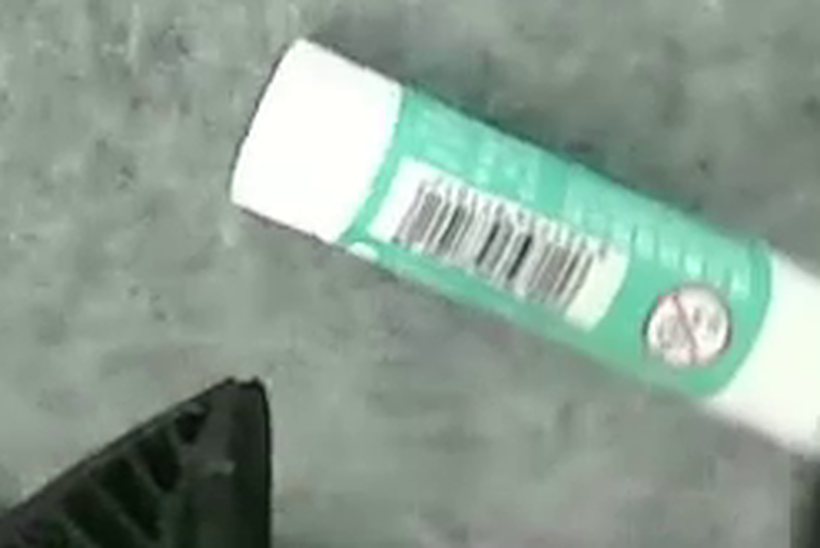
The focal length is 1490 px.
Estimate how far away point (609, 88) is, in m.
0.18
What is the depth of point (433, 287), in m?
0.18
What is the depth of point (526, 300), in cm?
16.7
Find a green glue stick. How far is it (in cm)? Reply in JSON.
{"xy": [353, 157], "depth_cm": 16.1}
